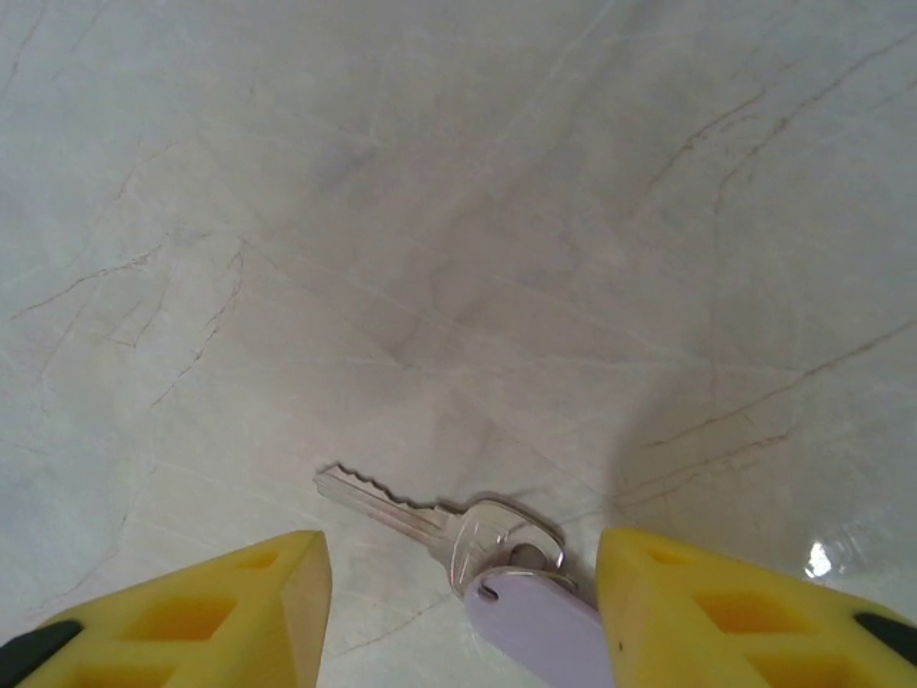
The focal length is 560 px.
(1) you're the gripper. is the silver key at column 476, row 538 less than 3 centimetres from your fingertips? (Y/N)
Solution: Y
